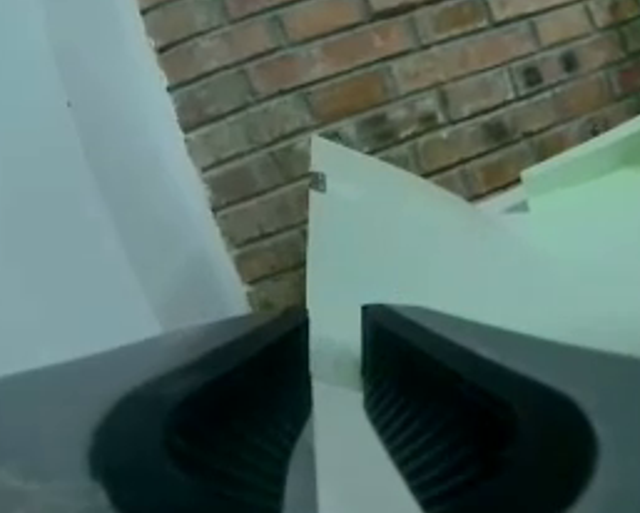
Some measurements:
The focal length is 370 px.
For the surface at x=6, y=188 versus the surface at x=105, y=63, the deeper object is the surface at x=105, y=63.
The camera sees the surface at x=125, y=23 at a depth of 14.9 inches.
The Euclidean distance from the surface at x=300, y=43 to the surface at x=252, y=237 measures 10.8 inches.
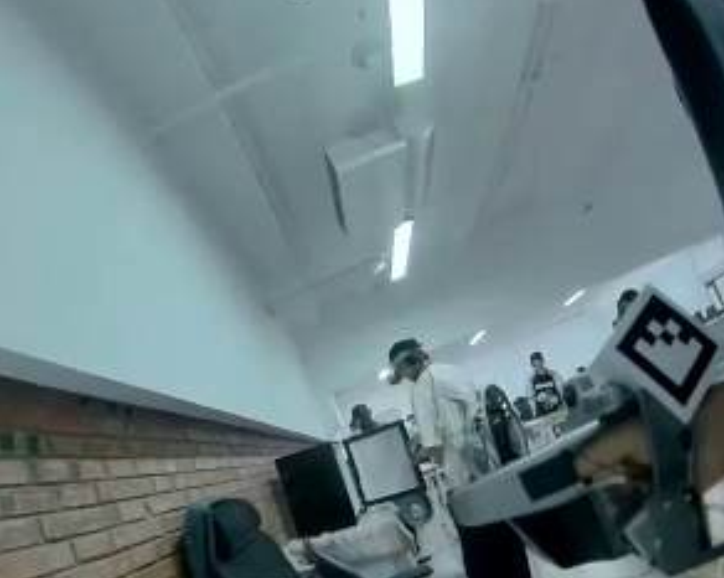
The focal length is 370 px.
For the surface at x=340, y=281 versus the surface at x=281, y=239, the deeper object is the surface at x=340, y=281.
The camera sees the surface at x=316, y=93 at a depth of 94.4 inches.
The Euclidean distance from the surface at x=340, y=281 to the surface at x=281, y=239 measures 42.2 inches.
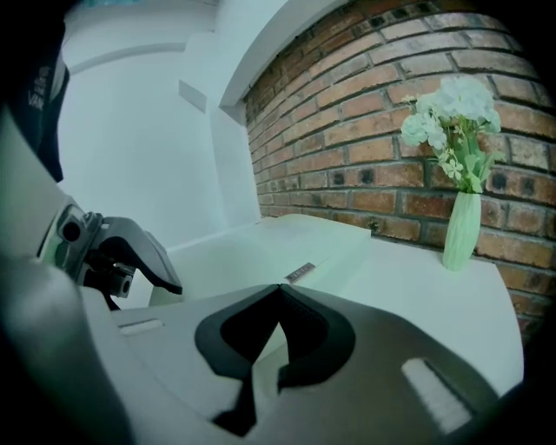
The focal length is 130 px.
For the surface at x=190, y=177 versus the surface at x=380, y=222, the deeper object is the surface at x=190, y=177.
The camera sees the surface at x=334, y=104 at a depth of 10.4 inches.
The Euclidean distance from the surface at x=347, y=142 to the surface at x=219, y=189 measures 24.2 inches.
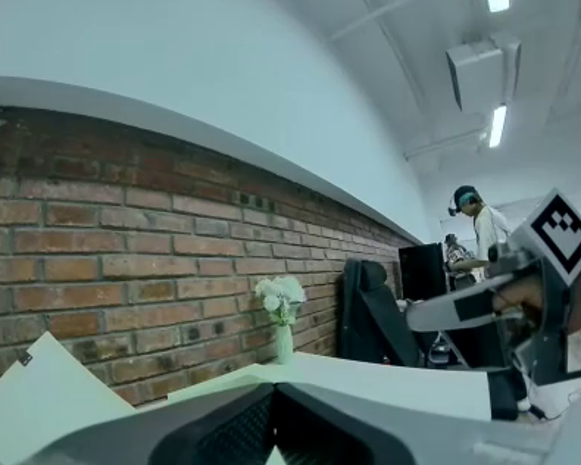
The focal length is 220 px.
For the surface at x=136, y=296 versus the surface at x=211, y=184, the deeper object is the surface at x=211, y=184.
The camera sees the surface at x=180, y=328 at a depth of 18.5 inches.
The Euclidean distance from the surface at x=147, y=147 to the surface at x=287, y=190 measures 22.3 inches.
